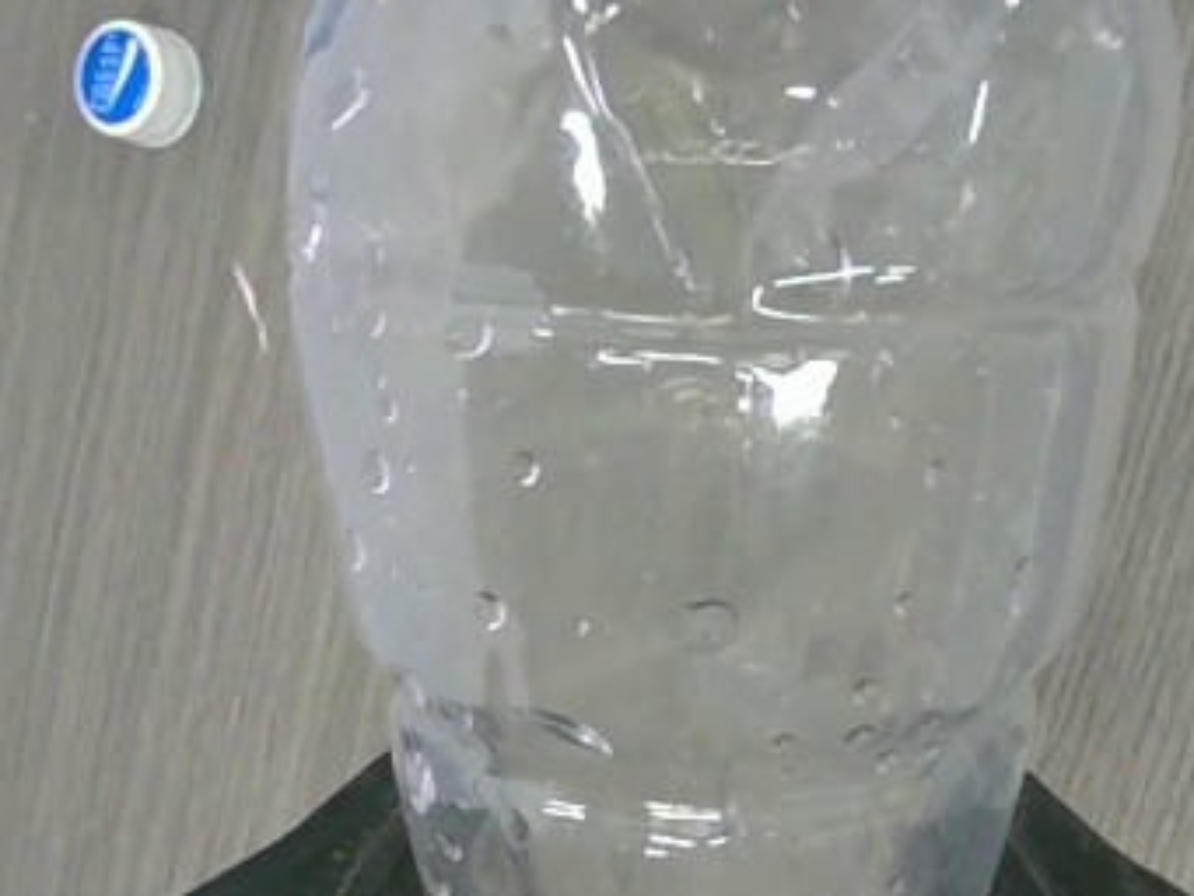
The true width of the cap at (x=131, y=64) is 0.032 m.
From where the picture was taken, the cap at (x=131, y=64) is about 0.385 m away.
